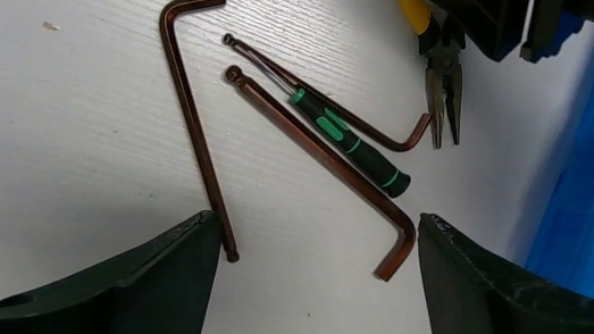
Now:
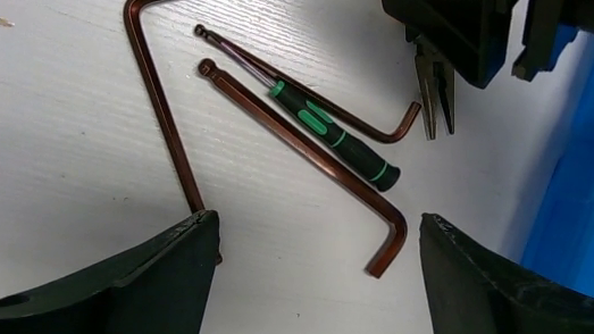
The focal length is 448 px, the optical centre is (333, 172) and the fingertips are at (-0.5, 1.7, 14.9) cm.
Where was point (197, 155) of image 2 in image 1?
[220, 156]
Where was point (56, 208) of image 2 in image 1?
[86, 201]
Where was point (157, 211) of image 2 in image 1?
[180, 209]
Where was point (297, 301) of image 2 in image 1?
[307, 302]
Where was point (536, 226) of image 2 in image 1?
[539, 237]
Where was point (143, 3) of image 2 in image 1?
[178, 12]
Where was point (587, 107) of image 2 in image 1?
[589, 123]
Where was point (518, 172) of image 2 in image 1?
[522, 184]
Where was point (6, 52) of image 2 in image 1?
[49, 53]
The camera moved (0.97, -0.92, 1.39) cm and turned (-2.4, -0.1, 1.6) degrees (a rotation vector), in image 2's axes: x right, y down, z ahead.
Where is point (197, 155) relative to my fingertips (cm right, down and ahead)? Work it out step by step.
In image 1: (220, 156)
Lens distortion: small
Without the rotation = (220, 156) rotated by (2.4, 0.1, -1.6) degrees = (220, 140)
Disparity in x = 220 − 197 = 23 px
Pixels from centre = 220 − 333 = -113 px
Depth = (focal length × move right − pixels from centre × move ahead) ÷ disparity = (448 × 0.97 − (-113) × 1.39) ÷ 23 = (434.56 − (-157.07)) ÷ 23 = 591.63 ÷ 23 = 25.7 cm
Right of the camera = (x − centre x) × depth ÷ focal length = (197 − 333) × 25.7 ÷ 448 = -7.8 cm
Down from the camera = (y − centre y) × depth ÷ focal length = (155 − 172) × 25.7 ÷ 448 = -1.0 cm
From the fingertips = (right, down, depth) − fingertips = (-7.8, -1.0, 25.7) − (-0.5, 1.7, 14.9) = (-7.3, -2.7, 10.8) cm
If I closed now, would that point be between the fingertips? no
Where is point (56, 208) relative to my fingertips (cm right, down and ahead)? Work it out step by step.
In image 1: (86, 201)
Lens distortion: small
Without the rotation = (86, 201) rotated by (2.4, 0.1, -1.6) degrees = (88, 189)
Disparity in x = 88 − 56 = 32 px
Pixels from centre = 88 − 333 = -245 px
Depth = (focal length × move right − pixels from centre × move ahead) ÷ disparity = (448 × 0.97 − (-245) × 1.39) ÷ 32 = (434.56 − (-340.55)) ÷ 32 = 775.11 ÷ 32 = 24.2 cm
Right of the camera ≈ -15.2 cm
Down from the camera ≈ 2.0 cm
From the fingertips = (right, down, depth) − fingertips = (-15.2, 2.0, 24.2) − (-0.5, 1.7, 14.9) = (-14.7, 0.3, 9.3) cm
If I closed now, would that point be between the fingertips? no
